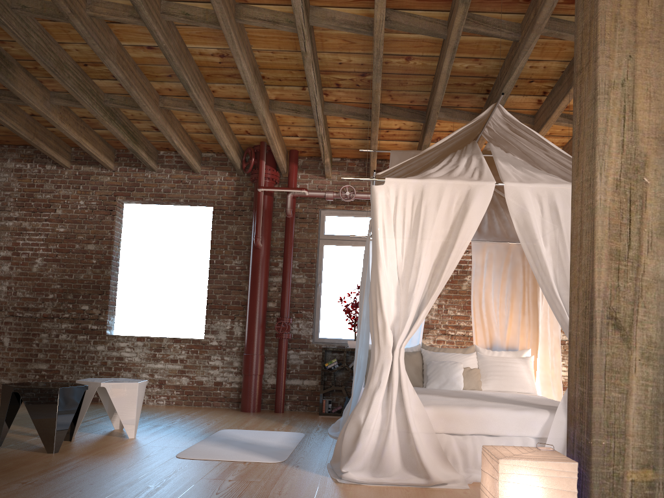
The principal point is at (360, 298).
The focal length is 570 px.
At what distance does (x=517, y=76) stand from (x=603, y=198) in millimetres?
2997

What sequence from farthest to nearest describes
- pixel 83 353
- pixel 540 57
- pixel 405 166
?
1. pixel 83 353
2. pixel 540 57
3. pixel 405 166

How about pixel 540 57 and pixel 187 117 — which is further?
pixel 187 117

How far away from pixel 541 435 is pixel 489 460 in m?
1.84

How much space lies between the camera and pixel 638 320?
2.27 metres

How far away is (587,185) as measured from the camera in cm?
240

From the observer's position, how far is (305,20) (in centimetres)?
426

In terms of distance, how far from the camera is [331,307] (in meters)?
7.60

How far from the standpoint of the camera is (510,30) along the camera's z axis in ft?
15.0

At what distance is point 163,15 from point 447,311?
4.69m

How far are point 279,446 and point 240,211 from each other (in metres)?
3.76

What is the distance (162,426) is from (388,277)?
3150mm

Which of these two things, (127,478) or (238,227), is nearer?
(127,478)

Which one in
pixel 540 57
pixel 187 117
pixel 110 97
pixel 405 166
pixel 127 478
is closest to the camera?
pixel 127 478

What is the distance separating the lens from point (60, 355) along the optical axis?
7487 millimetres

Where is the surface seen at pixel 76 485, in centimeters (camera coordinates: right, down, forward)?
(-169, 112, 343)

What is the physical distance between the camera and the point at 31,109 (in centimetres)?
658

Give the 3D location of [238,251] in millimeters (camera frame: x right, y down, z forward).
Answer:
(-1612, -625, 7575)

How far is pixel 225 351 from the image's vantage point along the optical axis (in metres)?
7.48

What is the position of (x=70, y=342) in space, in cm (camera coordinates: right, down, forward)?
(-380, 57, 750)

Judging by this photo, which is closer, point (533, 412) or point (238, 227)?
point (533, 412)

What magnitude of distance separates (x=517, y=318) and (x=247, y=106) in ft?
12.2

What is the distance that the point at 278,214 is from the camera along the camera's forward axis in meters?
7.61
